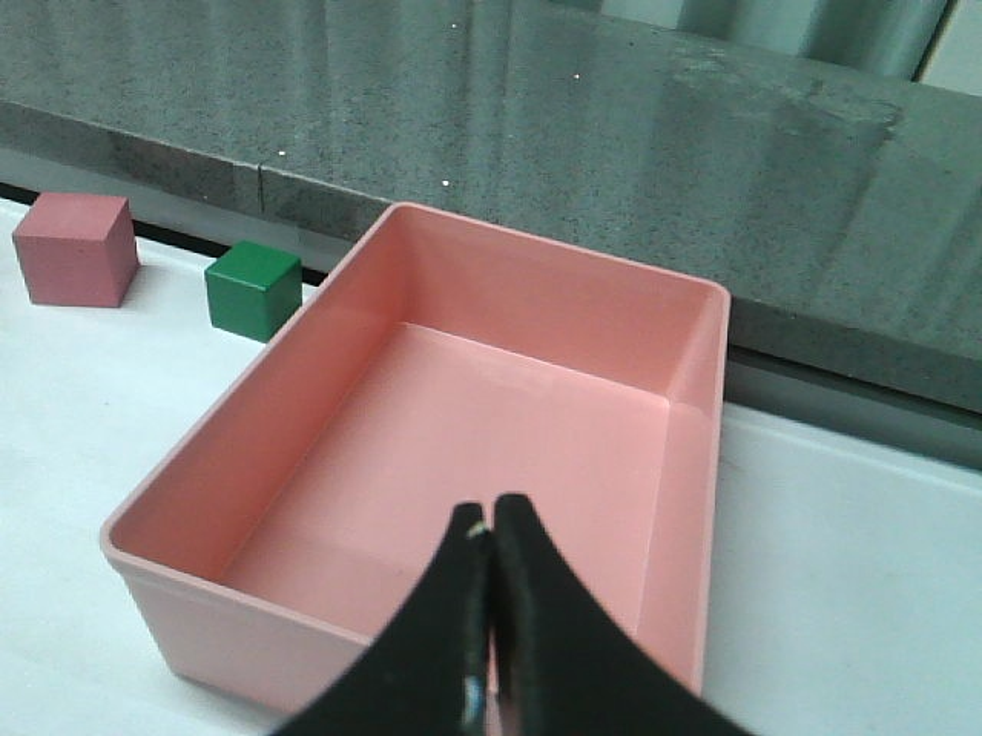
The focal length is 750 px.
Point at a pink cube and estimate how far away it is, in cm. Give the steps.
Location: (72, 241)
Edges: (75, 193), (75, 304)
Apparent size = 304 - 193 = 111 px
Real size ≈ 8.1 cm
Distance from the camera = focal length · real size / apparent size = 750 · 8.1 / 111 = 54.7 cm
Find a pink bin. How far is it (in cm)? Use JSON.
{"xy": [471, 361], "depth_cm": 55.9}
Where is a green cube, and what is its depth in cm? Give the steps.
Location: (253, 282)
Edges: (239, 333), (265, 246)
Apparent size = √((265 - 239)² + (333 - 246)²) = 91 px
Real size ≈ 6.6 cm
Distance from the camera = focal length · real size / apparent size = 750 · 6.6 / 91 = 54.4 cm
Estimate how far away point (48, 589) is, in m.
0.39
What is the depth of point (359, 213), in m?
0.56
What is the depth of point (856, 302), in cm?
52.4
